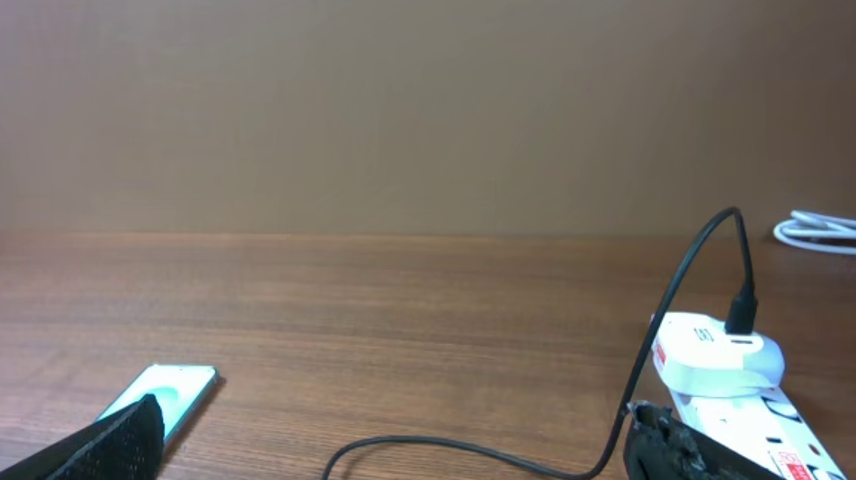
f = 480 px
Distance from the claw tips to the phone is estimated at 35 cm.
